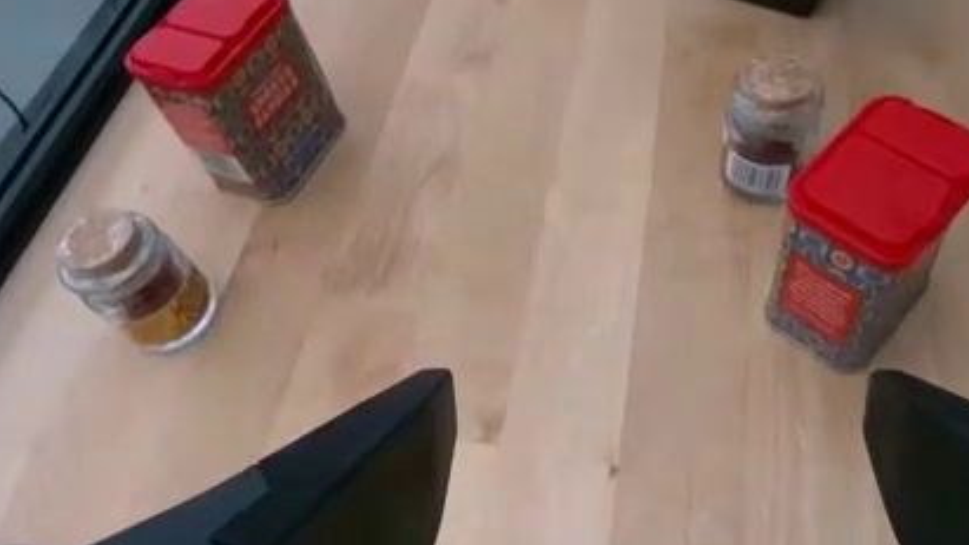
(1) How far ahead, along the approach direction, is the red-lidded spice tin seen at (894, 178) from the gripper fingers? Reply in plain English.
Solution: The forward distance from the fingertips along the tool axis to the red-lidded spice tin seen at (894, 178) is 14.8 centimeters.
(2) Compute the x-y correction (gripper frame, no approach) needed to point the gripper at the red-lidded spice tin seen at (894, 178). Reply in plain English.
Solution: The in-plane displacement between the gripper axis and the red-lidded spice tin seen at (894, 178) amounts to 8.9 centimeters to the right and 0.2 centimeters up.
